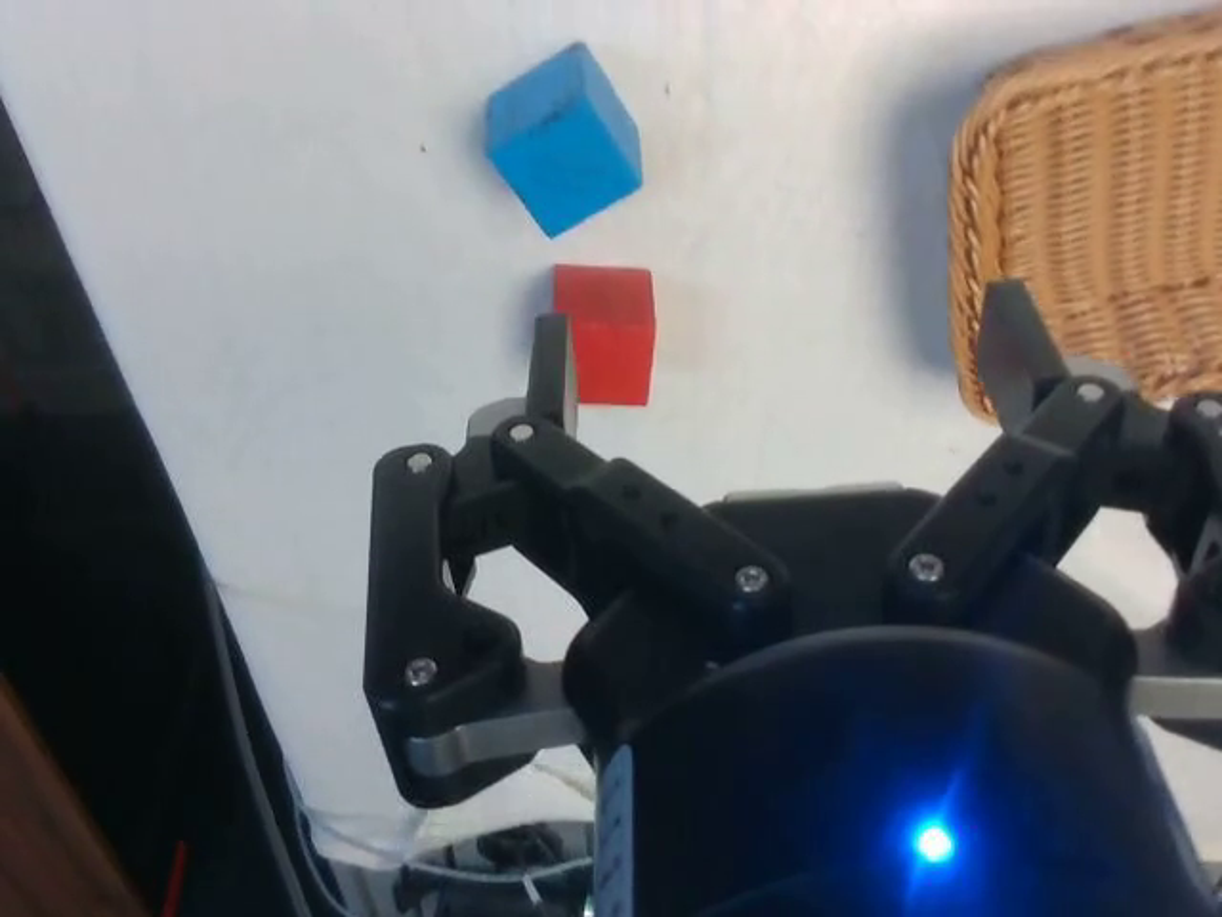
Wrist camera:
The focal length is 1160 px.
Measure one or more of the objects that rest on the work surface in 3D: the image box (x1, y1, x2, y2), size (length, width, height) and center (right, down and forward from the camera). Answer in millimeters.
blue cube: [485, 42, 642, 237]; [52, 52, 50]; [-18, -140, 503] mm
red cube: [554, 266, 655, 405]; [48, 47, 50]; [-5, -63, 574] mm

